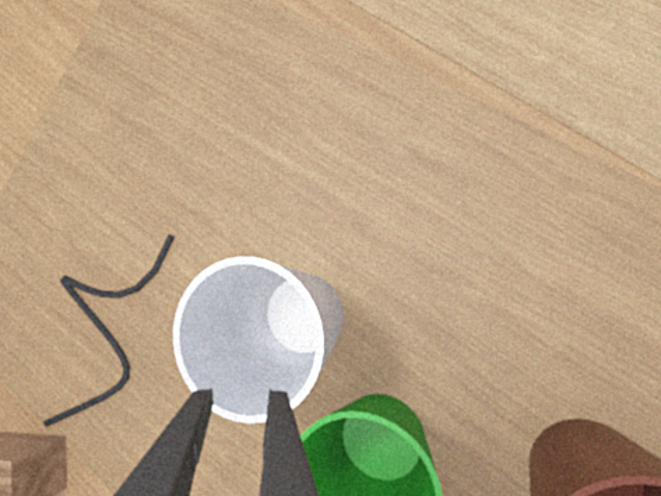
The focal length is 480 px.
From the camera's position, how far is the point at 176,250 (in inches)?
14.66

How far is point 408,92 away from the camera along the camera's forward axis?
1.085ft

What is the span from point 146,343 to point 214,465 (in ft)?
0.346

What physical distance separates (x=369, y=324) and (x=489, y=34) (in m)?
0.801

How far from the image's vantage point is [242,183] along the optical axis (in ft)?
1.179

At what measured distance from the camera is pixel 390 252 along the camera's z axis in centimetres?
33.3

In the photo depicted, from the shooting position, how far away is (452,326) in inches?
12.74

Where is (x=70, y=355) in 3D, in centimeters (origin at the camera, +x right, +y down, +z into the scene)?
(-21.8, 9.0, 39.5)

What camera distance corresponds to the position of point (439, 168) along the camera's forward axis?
0.326 metres

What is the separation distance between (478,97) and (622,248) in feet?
0.412

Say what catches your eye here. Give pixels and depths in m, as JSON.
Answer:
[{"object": "cup", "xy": [255, 334], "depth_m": 0.327}]

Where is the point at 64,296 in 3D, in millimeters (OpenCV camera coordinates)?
(-226, 41, 398)

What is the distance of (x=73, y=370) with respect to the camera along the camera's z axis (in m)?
0.394

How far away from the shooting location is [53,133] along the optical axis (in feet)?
1.323
